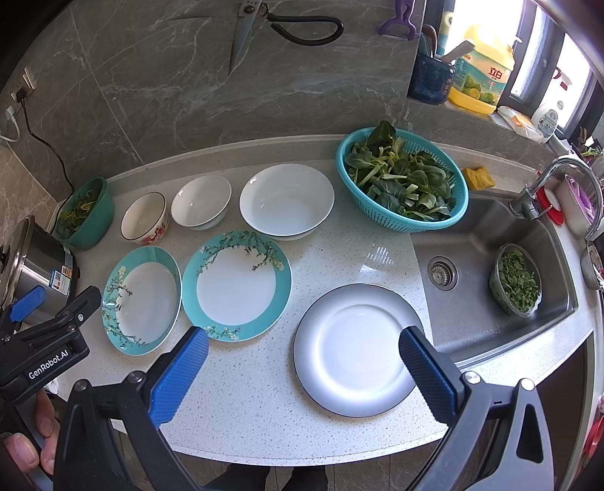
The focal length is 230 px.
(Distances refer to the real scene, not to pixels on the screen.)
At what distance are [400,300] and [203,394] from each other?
0.318 metres

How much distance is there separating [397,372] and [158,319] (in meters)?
0.371

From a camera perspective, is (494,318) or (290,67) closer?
(290,67)

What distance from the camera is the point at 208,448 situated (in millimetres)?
233

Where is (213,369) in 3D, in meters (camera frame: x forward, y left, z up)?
(0.287, 0.126, -0.151)

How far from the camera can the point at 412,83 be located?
0.288 m

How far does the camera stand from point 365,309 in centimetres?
31.6

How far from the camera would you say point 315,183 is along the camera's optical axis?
37.5 cm

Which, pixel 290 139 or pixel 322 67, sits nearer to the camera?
pixel 322 67

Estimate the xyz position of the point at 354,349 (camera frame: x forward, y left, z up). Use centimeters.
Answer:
(29.4, -7.1, -11.8)

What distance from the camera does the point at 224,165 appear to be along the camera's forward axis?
0.429 metres

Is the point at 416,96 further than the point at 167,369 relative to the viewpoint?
Yes

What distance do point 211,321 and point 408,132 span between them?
0.487 m

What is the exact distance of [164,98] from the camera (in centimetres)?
27.0

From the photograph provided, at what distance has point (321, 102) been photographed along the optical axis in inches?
13.01

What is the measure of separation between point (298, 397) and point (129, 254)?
371 millimetres

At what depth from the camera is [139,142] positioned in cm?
33.8

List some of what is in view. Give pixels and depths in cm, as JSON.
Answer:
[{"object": "large white bowl", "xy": [286, 201], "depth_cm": 39.7}, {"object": "small white bowl", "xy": [199, 201], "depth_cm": 39.1}, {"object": "dark-rimmed bowl", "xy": [145, 217], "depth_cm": 38.4}, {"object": "grey-rimmed plate", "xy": [359, 349], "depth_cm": 29.4}, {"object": "sink", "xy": [490, 264], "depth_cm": 56.2}]
